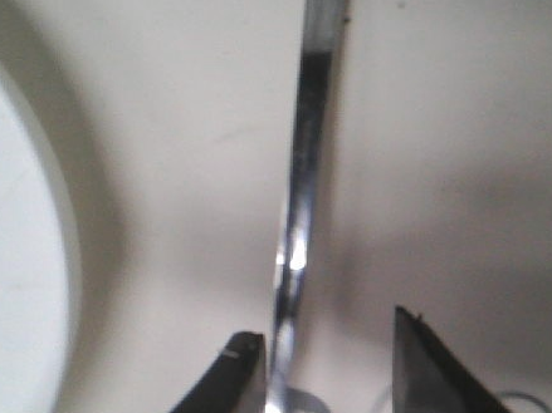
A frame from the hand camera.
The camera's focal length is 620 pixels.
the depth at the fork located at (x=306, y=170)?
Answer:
15 centimetres
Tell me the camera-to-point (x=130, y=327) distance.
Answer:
17 centimetres
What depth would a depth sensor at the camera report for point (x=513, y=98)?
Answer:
14 centimetres
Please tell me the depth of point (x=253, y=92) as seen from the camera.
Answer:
15 centimetres
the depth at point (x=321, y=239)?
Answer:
16 centimetres
